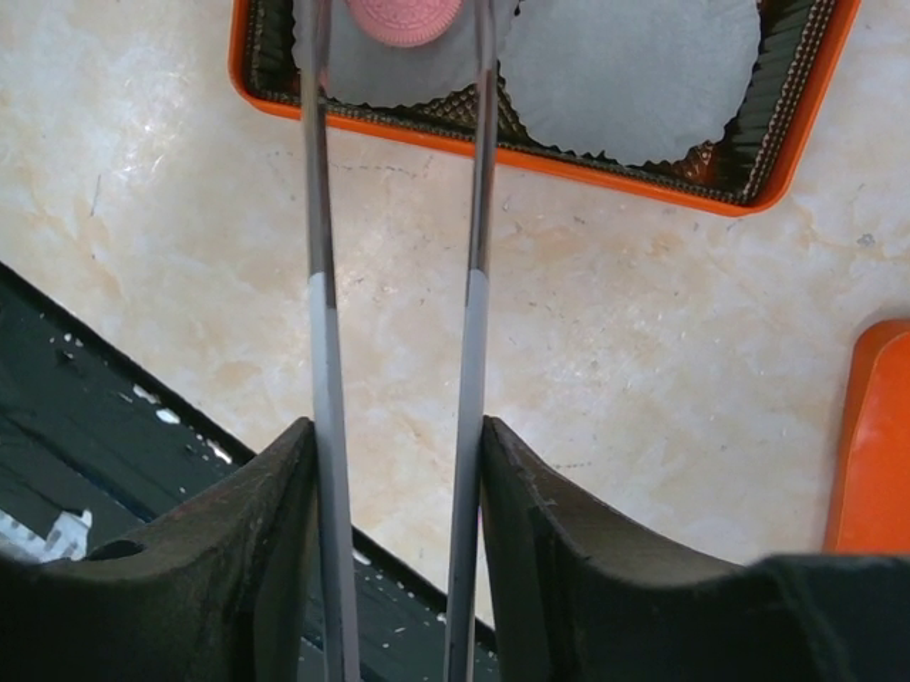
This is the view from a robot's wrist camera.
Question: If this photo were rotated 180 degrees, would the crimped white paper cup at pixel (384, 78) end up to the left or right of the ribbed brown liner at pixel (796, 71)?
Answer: right

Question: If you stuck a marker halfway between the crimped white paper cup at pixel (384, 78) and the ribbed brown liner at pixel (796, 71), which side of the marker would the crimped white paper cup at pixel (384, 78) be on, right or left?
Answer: left

